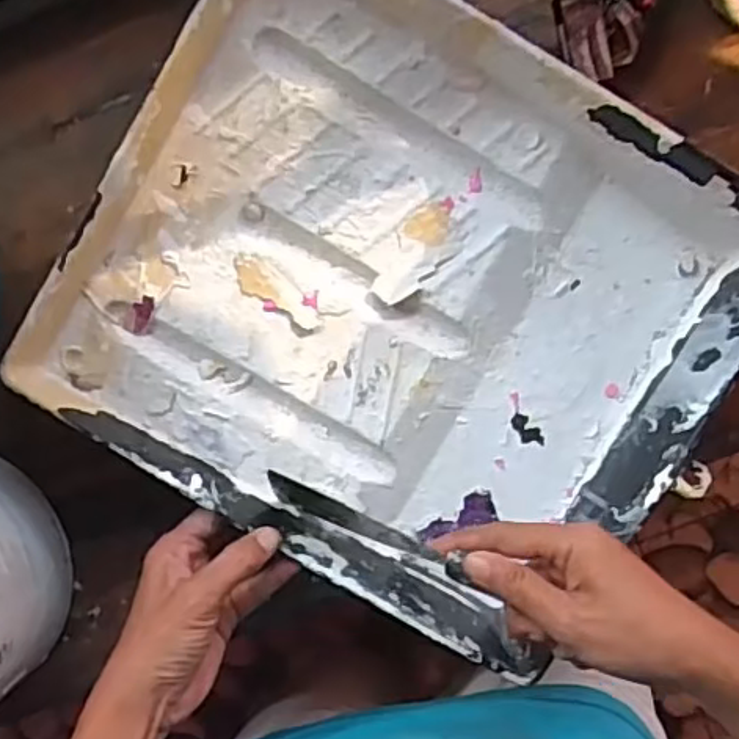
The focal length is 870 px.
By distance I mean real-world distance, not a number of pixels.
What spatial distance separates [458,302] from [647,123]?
13.2 centimetres

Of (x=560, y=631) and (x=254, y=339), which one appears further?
(x=254, y=339)

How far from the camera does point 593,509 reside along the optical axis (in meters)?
0.506

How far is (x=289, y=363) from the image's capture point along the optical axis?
502 mm

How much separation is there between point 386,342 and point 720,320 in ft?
0.615

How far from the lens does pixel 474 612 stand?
0.504m

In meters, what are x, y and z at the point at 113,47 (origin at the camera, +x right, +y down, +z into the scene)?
(-0.149, -0.186, 0.527)

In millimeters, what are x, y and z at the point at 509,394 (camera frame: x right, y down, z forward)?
(83, 16, 526)

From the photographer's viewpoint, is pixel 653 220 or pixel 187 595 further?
pixel 653 220

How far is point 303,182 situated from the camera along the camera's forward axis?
0.499 meters

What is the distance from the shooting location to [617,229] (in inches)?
20.62

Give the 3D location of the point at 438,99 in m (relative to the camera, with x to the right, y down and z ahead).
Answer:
(0.038, -0.148, 0.504)

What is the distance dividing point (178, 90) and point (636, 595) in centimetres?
34.9

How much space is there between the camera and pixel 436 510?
20.68 inches

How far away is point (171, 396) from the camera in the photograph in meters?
0.494

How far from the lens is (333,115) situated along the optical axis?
500mm

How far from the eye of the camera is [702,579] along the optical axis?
4.149ft

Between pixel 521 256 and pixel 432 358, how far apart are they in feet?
0.254

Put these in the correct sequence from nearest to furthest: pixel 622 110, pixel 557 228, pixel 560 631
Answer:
pixel 560 631
pixel 622 110
pixel 557 228

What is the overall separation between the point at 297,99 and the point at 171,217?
0.309ft

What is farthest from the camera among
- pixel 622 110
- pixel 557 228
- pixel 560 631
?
pixel 557 228

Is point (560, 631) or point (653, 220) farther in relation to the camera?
point (653, 220)

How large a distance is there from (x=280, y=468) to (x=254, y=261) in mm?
118
